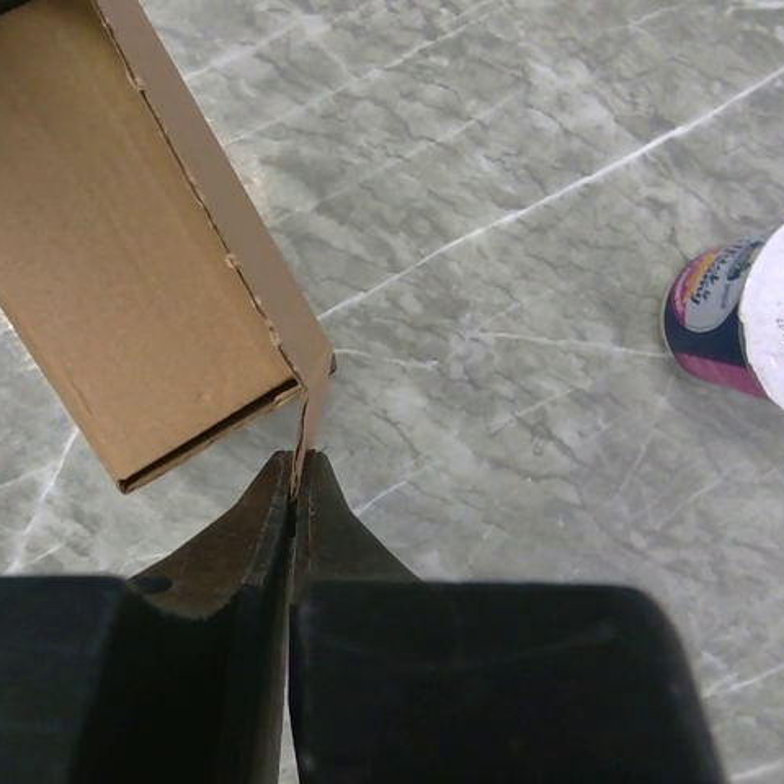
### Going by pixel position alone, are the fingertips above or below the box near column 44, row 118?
below

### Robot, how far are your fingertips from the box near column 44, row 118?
9.6 cm

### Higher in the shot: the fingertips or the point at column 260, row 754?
the fingertips

